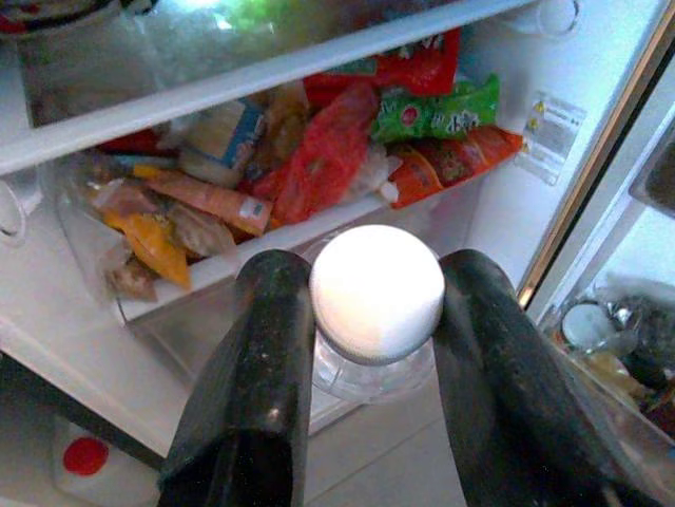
Query: What is the distance between the camera and the white cap at (375, 280)? I need it in centimeters. Number only.
Result: 8.6
Query: How wide should I open the fingers to get around the white cap at (375, 280)? I need it in centimeters. Number only.
Result: 2.7
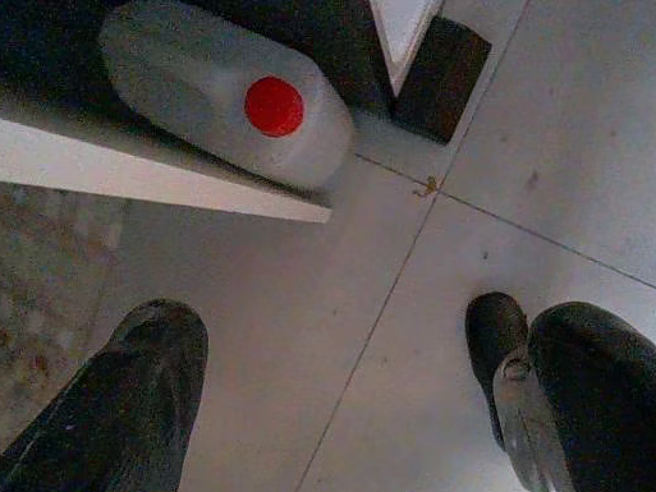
Query: What is the distance between the camera and the red cap at (273, 99)? I need it in centimeters. Number only.
Result: 37.7
Query: How wide should I open the fingers to get around the red cap at (273, 99)? I need it in centimeters. Number only.
Result: 4.4
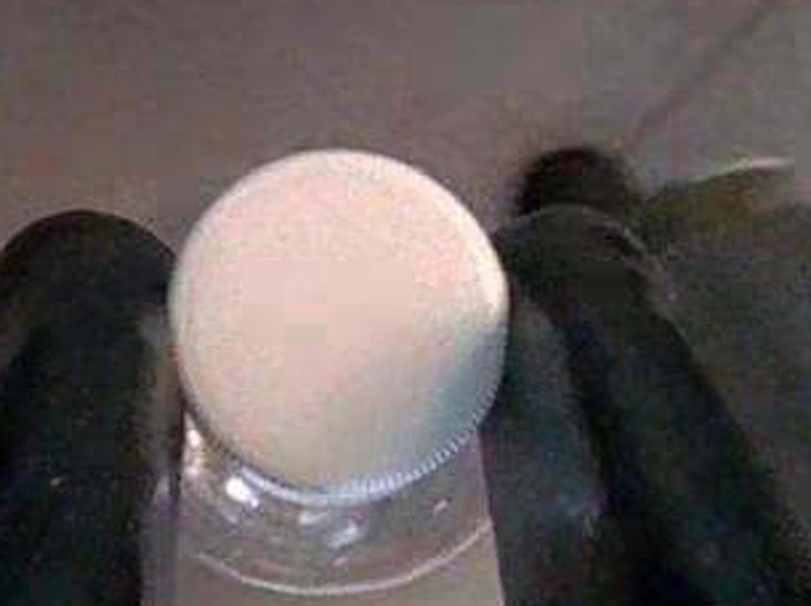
Query: What is the distance between the camera and the white cap at (339, 291)? I need it in centimeters. Number only.
Result: 8.8
